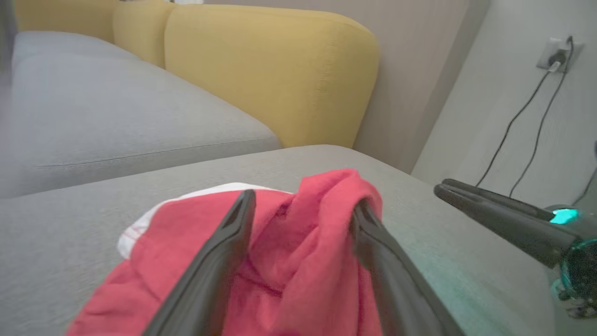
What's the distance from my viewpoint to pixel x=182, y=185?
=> Relative to the camera, pixel x=182, y=185 sits at a depth of 279 millimetres.
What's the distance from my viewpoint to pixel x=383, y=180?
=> Relative to the camera, pixel x=383, y=180 sits at a depth of 440 millimetres.
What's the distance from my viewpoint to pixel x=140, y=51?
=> Relative to the camera, pixel x=140, y=51 sits at a depth of 1358 millimetres.
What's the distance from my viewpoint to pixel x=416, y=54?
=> Relative to the camera, pixel x=416, y=54 sits at a depth of 688 millimetres.
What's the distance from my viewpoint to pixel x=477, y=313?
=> Relative to the camera, pixel x=477, y=313 sits at a depth of 217 millimetres.
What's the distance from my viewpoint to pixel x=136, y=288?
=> Relative to the camera, pixel x=136, y=288 sits at a depth of 123 millimetres.
